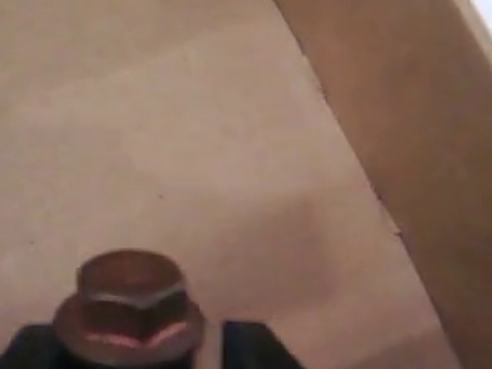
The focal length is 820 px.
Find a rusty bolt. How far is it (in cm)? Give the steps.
Pixel: (130, 290)
Opposite edges: (84, 303), (186, 291)
Size in pixels = √((186 − 84)² + (303 − 291)²) = 103 px
True size ≈ 1.3 cm
Distance from the camera = focal length × true size ÷ size in pixels = 820 × 1.3 ÷ 103 = 10.3 cm
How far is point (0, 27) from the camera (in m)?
0.201
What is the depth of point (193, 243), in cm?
20.0
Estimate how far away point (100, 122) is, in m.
0.202
